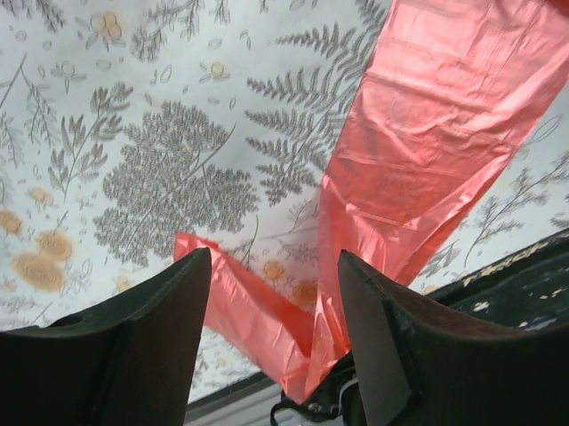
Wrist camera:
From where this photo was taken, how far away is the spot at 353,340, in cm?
Its depth is about 12.1cm.
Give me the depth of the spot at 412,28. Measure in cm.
Estimated at 19.1cm.
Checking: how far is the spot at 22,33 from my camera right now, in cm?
The camera is 20.5cm from the spot at 22,33.
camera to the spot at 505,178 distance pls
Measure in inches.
Around 9.2in.
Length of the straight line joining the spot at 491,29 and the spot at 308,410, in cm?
I get 39.8cm.
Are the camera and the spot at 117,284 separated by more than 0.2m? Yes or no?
yes
